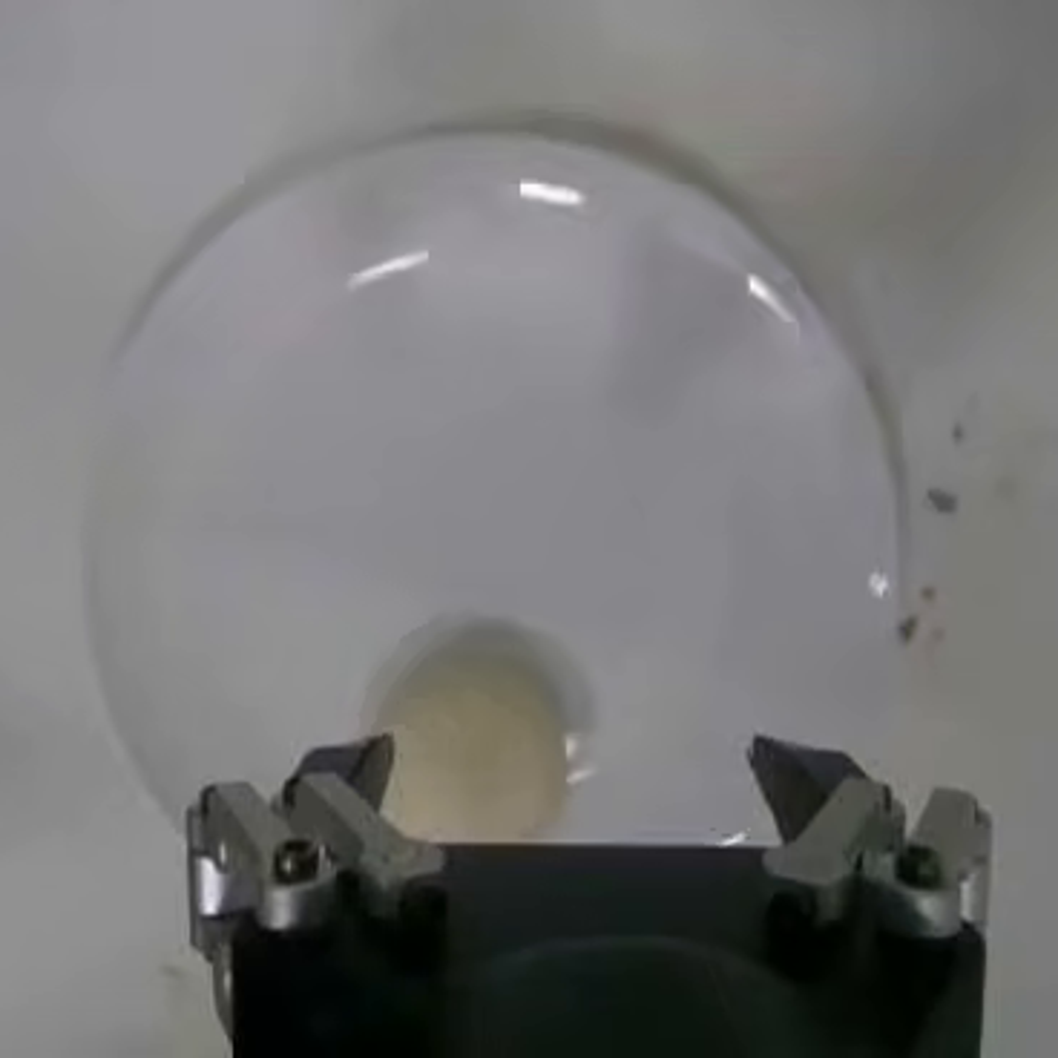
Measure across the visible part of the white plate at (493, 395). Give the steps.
Physical size ~ 31.4 cm
Edges: (99, 487), (892, 487)
Size in pixels = 892 - 99 = 793 px
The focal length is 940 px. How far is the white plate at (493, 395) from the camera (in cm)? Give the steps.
Distance = focal length * physical size / size in pixels = 940 * 31.4 / 793 = 37.2 cm
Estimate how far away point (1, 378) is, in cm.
36.5
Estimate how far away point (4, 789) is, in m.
0.37
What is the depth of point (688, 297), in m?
0.37
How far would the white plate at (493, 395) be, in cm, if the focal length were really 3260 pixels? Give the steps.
Distance = focal length * physical size / size in pixels = 3260 * 31.4 / 793 = 129.1 cm
